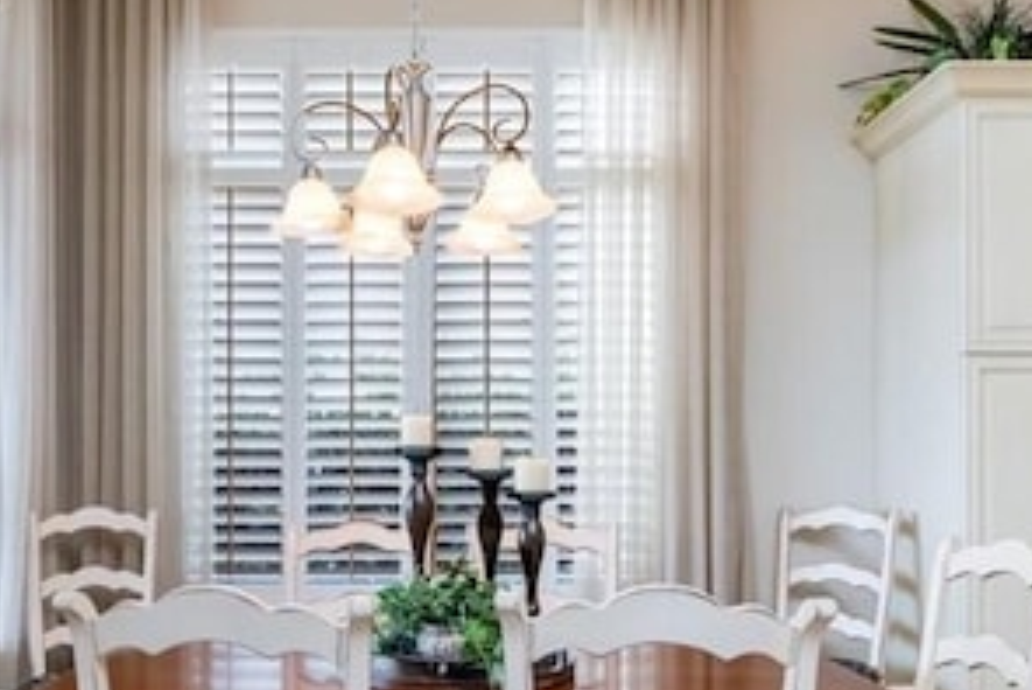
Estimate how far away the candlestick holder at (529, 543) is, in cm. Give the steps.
Endpoints: (535, 490), (531, 612)
Real span ≈ 24.5 cm
Apparent span = √((535 - 531)² + (612 - 490)²) = 122 px
Focal length ≈ 1120 px
Distance from the camera = focal length · real span / apparent span = 1120 · 24.5 / 122 = 224.9 cm
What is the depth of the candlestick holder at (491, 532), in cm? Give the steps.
Endpoints: (482, 470), (495, 580)
Real span ≈ 22.7 cm
Apparent span = √((495 - 482)² + (580 - 470)²) = 111 px
Distance from the camera = focal length · real span / apparent span = 1120 · 22.7 / 111 = 229.0 cm
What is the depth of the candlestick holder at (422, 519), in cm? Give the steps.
Endpoints: (421, 447), (420, 575)
Real span ≈ 26.8 cm
Apparent span = √((421 - 420)² + (575 - 447)²) = 128 px
Distance from the camera = focal length · real span / apparent span = 1120 · 26.8 / 128 = 234.5 cm
